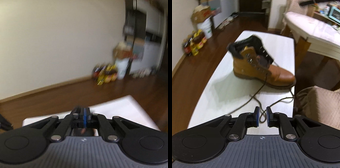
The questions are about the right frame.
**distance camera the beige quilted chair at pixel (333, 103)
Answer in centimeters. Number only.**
56.0

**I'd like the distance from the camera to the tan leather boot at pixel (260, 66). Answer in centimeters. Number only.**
30.3

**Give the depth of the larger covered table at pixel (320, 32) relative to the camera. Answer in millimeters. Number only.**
585

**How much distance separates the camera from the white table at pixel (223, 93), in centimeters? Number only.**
36.5

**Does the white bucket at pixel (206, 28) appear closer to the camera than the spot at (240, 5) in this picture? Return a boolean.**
True

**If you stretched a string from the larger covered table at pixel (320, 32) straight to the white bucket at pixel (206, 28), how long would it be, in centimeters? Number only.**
192.9

